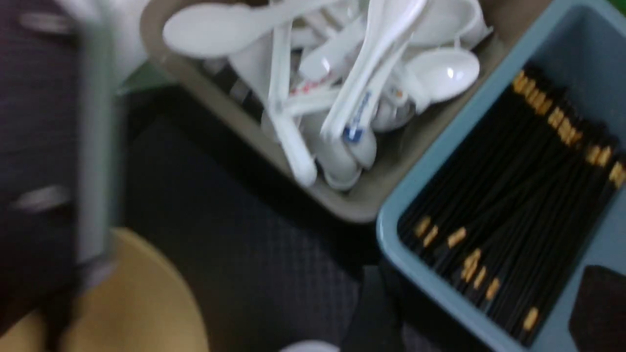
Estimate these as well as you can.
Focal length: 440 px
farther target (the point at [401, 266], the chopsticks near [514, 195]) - the chopsticks near [514, 195]
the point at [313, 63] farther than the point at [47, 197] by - 210 mm
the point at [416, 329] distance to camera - 398 mm
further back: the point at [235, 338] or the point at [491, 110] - the point at [491, 110]
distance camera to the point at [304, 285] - 387 mm
